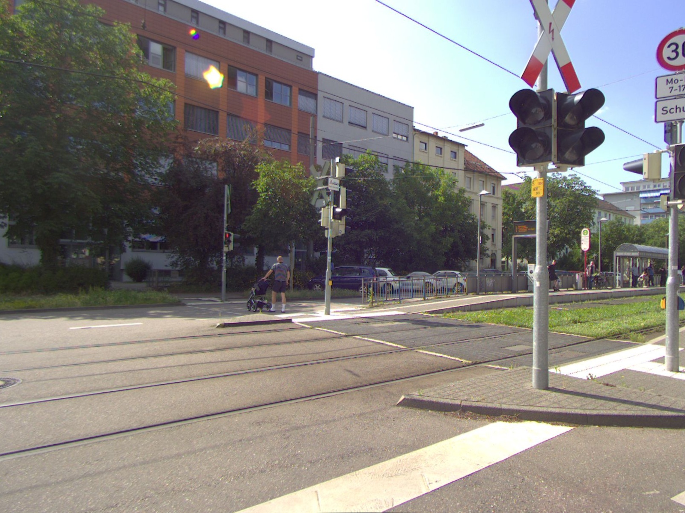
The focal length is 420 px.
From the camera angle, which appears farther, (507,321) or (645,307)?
(645,307)

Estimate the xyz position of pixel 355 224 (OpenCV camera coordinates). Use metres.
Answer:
(1.00, -2.31, 31.78)

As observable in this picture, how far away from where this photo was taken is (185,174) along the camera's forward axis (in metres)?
22.7

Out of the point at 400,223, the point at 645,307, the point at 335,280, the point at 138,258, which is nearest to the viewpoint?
the point at 645,307

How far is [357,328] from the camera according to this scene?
9395 mm

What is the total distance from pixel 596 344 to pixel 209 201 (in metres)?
19.8

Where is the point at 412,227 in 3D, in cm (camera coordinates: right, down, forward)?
(510, -199, 3008)

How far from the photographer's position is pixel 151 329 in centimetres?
897

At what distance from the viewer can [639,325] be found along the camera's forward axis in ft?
33.9

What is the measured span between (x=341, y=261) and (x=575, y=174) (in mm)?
34274

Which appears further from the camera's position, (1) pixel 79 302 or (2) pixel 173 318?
(1) pixel 79 302

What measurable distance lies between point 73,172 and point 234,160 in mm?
7272

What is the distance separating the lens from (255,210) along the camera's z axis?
2111cm

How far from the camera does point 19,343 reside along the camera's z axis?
7.59 meters

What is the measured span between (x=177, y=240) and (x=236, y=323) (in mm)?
14844

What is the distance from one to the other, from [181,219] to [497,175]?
54304 mm

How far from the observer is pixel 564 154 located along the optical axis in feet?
14.4

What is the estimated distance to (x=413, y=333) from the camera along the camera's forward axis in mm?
8739

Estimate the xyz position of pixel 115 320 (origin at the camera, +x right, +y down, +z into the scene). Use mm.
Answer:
(-5528, 1516, 10719)

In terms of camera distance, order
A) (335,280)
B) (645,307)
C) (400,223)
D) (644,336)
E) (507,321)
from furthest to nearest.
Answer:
(400,223), (335,280), (645,307), (507,321), (644,336)

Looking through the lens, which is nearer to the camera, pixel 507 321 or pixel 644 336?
pixel 644 336

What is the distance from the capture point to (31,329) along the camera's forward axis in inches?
370

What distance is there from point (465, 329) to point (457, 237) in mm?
26742
